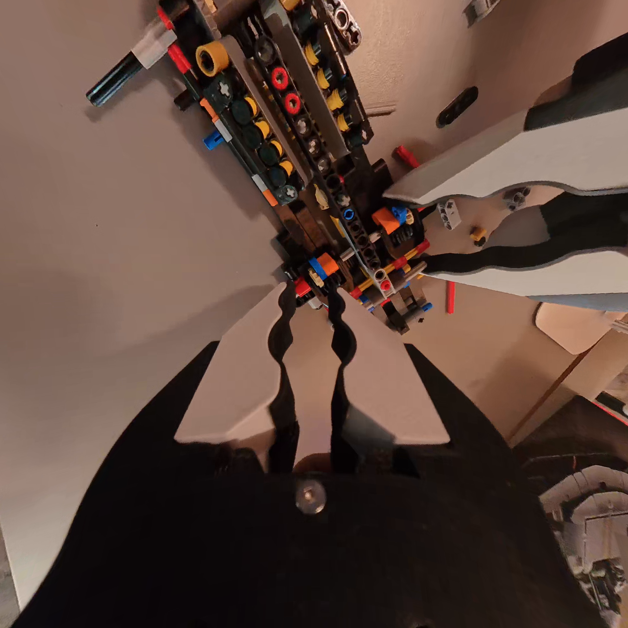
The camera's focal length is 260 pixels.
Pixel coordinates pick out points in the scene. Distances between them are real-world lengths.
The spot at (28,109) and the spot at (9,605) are 2.268 meters apart.
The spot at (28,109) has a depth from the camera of 0.101 meters.
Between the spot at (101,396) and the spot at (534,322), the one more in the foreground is the spot at (101,396).
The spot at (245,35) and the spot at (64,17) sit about 0.064 meters from each other.
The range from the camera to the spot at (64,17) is 0.093 meters.
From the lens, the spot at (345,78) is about 0.102 meters away.
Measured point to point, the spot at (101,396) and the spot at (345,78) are 0.216 meters apart.
